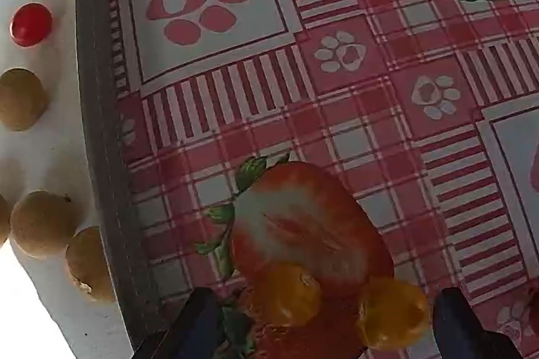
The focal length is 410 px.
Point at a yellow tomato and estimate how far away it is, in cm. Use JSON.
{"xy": [394, 308], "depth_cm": 12.4}
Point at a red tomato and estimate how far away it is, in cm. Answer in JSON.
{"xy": [32, 23], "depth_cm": 14.2}
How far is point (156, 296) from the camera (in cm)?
13.8
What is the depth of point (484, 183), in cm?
14.8
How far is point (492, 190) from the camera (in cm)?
14.8
